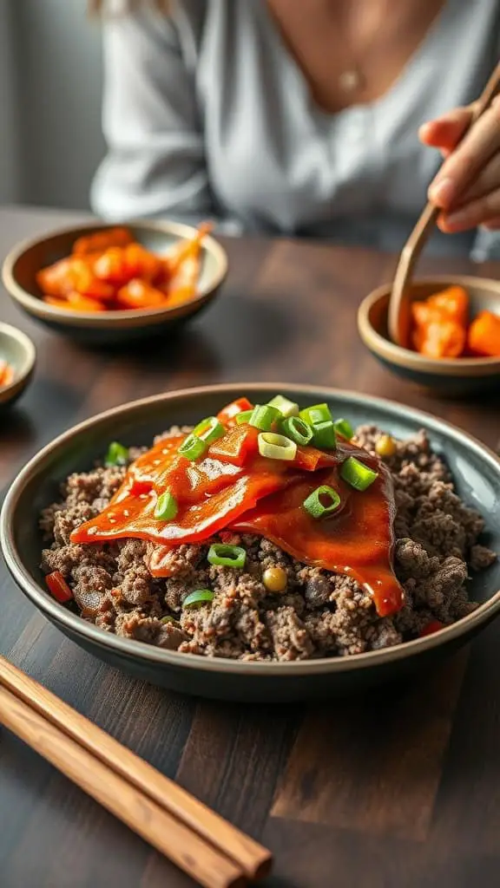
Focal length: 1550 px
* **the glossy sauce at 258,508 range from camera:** 67.2 centimeters
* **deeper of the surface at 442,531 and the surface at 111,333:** the surface at 111,333
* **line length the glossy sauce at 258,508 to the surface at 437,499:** 10.3 centimeters
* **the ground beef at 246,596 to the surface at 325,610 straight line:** 3.5 centimeters
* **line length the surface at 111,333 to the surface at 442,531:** 29.5 centimeters
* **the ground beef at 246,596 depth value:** 65.3 centimeters
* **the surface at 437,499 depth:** 73.0 centimeters
